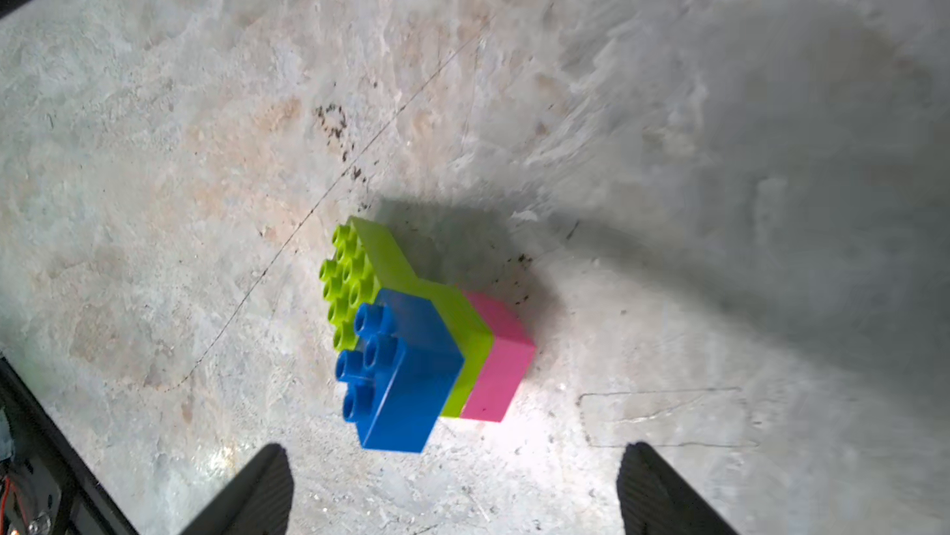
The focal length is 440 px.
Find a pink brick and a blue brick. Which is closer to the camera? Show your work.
Pink brick: at (513, 348), depth ≈ 15.2 cm
Blue brick: at (401, 373), depth ≈ 12.0 cm
Comparison: 12.0 < 15.2
Closer to the camera: blue brick
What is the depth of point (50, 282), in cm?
32.7
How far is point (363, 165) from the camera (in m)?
0.209
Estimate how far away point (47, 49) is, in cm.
32.7
